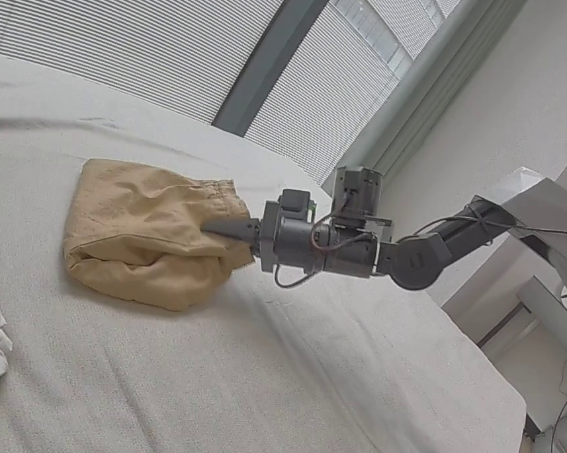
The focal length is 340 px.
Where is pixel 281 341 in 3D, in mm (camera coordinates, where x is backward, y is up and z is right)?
(-409, -142, -1)

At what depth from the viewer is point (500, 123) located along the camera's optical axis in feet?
5.88

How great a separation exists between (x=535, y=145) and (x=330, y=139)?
3.686 ft

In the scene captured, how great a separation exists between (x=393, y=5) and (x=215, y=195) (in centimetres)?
161.5

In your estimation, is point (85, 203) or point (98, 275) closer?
point (98, 275)

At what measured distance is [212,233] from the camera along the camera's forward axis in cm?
41.2

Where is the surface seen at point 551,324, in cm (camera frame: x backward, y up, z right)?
(-169.0, -48.8, 159.5)

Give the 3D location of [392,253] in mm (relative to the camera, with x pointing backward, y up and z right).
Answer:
(-376, -27, 121)

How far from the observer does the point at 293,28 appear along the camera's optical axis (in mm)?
1341

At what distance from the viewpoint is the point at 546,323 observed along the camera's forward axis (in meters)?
1.72

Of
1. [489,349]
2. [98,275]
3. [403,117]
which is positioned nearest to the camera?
[98,275]

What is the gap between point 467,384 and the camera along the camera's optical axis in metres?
0.68

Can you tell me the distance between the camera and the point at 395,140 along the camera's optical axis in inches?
75.49

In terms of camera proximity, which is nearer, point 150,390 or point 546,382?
point 150,390

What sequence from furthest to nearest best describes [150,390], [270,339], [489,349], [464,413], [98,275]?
1. [489,349]
2. [464,413]
3. [270,339]
4. [98,275]
5. [150,390]

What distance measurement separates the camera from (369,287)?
2.541 feet

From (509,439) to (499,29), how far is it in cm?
218.6

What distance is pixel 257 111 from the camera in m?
1.49

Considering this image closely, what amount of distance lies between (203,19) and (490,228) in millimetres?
1303

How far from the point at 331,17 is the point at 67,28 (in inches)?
41.00

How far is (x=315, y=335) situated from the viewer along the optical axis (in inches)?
18.26

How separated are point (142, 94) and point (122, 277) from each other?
3.849 ft

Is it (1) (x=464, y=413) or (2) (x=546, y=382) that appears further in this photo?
(2) (x=546, y=382)
